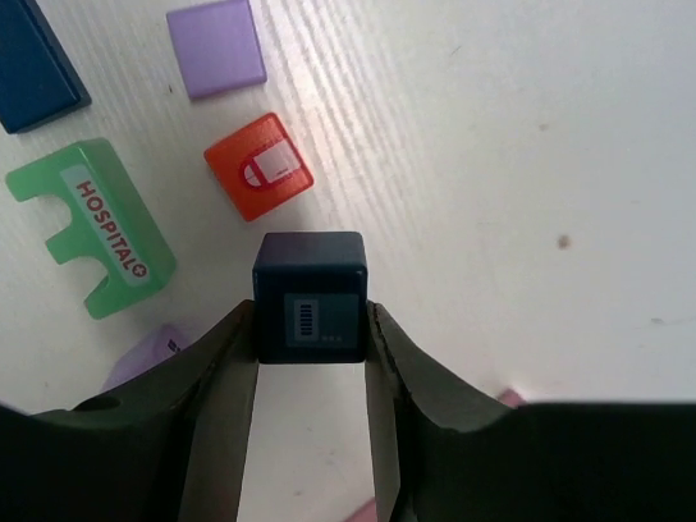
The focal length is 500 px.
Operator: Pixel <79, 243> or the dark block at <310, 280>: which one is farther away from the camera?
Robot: pixel <79, 243>
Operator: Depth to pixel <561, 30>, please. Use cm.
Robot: ~21.3 cm
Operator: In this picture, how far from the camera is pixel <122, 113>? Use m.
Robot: ~0.192 m
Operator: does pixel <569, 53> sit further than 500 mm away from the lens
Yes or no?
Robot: no
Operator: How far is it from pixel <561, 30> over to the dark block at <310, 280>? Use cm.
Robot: ~16.8 cm
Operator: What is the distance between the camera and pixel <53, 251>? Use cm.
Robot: ~17.3 cm
